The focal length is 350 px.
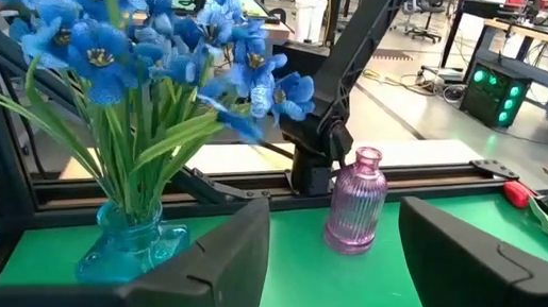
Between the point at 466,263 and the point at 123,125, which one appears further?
the point at 123,125

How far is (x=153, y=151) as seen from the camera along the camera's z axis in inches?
7.83

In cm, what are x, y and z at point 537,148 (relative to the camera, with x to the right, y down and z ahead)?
(217.0, -4.4, 266.5)

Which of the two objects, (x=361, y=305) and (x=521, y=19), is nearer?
(x=361, y=305)

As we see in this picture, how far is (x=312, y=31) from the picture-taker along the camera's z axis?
4.433 metres

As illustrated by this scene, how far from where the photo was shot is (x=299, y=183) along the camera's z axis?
48.3cm

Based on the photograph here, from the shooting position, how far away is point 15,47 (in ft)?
1.052

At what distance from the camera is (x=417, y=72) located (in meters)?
4.025

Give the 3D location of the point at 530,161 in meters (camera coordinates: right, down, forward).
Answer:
(1.933, 0.064, 2.447)

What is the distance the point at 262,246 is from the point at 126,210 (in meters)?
0.181

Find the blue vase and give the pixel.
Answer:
(130, 246)

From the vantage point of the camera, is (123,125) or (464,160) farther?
(464,160)

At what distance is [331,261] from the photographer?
1.310 feet

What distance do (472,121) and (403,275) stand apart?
10.483 feet

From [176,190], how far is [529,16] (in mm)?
3918

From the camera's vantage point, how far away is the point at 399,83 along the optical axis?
3723mm

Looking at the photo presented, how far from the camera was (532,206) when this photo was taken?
1.633ft

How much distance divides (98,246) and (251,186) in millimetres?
255
